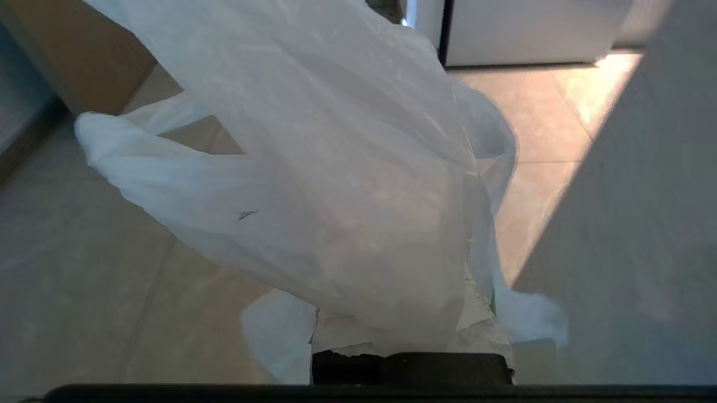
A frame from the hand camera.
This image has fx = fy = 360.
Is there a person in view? No, nobody is visible.
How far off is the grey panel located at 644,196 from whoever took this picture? In this image, the depth of the grey panel located at 644,196 is roughly 21.0cm.
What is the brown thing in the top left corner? Looks like a cardboard box
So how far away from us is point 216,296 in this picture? The distance from the camera to point 216,296 is 80.4cm.
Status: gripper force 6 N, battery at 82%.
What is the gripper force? 6 N
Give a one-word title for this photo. Bag
